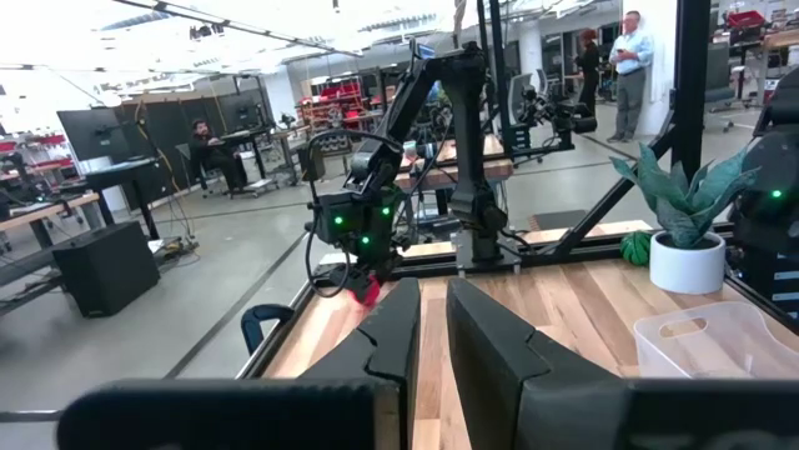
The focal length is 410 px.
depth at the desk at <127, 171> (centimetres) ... 344.4
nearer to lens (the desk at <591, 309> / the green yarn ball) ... desk
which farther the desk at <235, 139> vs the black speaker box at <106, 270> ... desk
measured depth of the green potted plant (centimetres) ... 59.3
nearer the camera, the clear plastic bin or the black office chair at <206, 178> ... clear plastic bin
